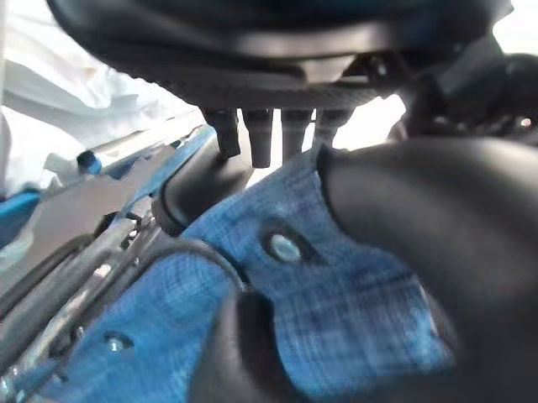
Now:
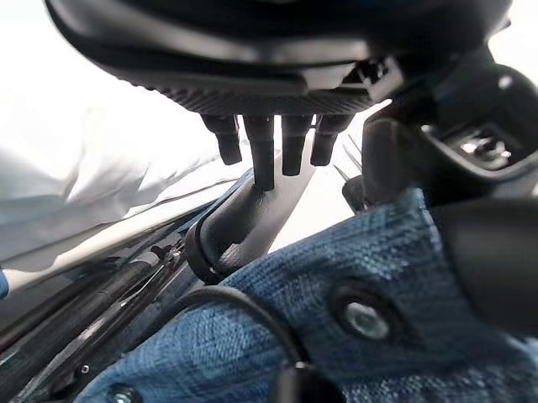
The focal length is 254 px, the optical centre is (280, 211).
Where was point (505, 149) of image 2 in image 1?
out of view
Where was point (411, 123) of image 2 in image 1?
on the gripper
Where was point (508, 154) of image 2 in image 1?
out of view
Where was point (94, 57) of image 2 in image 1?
on the gripper
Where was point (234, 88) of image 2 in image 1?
on the gripper
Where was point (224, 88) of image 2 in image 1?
on the gripper
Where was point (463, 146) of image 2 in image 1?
out of view
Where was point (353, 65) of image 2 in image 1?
on the gripper
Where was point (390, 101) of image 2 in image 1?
on the gripper
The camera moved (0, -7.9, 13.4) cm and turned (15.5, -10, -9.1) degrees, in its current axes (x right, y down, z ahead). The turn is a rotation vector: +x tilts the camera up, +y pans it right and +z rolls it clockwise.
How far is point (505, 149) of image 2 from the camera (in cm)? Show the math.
Same point in image 1: out of view, so can't triangulate
Depth by eye ≈ 5.8 cm
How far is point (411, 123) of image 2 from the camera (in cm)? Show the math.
Same point in image 1: it moves with the camera, so can't triangulate
Depth by eye ≈ 6.3 cm
